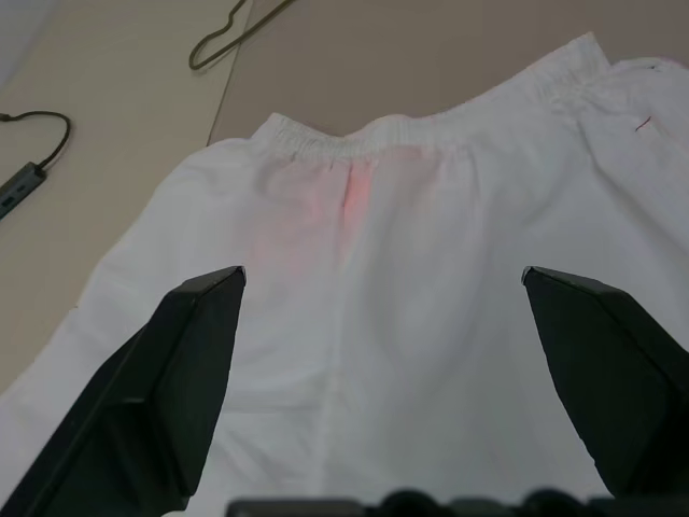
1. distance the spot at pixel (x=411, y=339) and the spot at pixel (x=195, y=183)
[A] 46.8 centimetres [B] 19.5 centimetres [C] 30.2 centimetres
[B] 19.5 centimetres
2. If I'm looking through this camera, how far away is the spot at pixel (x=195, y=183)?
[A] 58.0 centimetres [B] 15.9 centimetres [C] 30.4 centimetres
[C] 30.4 centimetres
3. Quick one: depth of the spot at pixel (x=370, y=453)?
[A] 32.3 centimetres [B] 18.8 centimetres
[B] 18.8 centimetres
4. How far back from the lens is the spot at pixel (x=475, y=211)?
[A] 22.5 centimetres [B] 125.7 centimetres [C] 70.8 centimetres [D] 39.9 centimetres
[A] 22.5 centimetres
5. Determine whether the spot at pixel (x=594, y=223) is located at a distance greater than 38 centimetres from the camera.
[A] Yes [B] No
[B] No
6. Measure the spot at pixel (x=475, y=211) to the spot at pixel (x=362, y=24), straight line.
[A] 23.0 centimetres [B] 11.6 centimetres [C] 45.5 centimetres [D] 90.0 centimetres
[A] 23.0 centimetres
